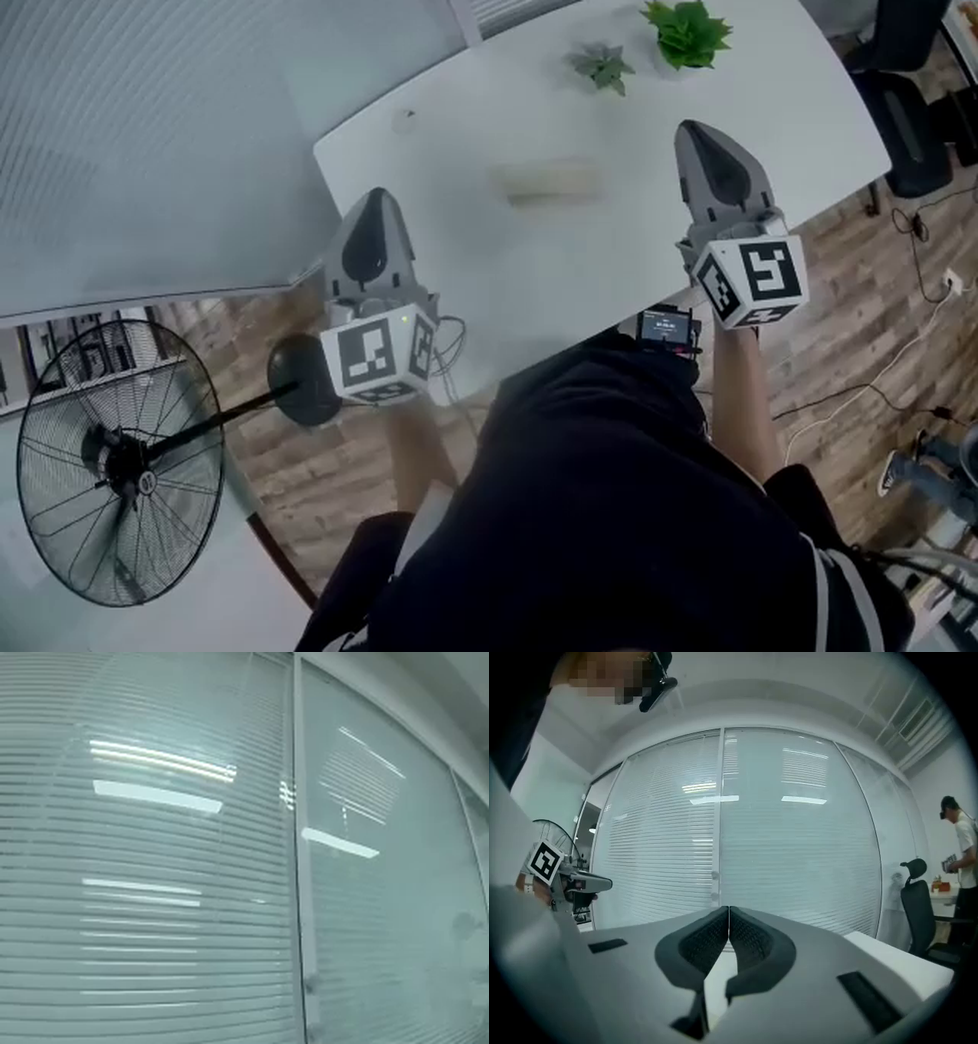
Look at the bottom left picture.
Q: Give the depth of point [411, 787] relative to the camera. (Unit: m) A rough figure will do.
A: 0.89 metres.
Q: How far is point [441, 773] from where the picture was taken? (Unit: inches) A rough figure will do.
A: 44 inches.
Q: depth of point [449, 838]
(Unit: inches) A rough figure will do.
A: 35 inches.
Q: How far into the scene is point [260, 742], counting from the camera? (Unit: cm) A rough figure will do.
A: 67 centimetres.
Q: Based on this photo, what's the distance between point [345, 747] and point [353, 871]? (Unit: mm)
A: 457 millimetres.
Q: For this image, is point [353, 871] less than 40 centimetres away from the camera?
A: Nope.
